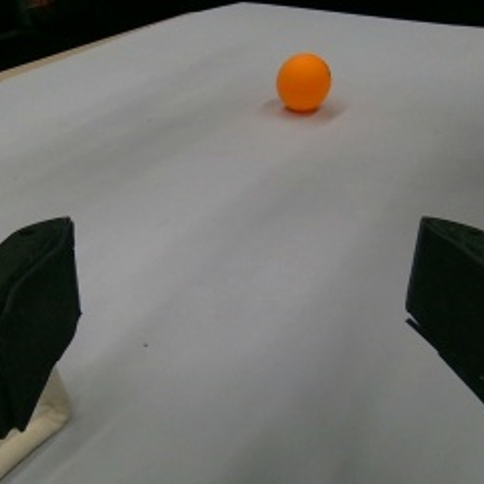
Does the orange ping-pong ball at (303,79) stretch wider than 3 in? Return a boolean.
false

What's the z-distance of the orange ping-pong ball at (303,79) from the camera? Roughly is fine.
31 cm

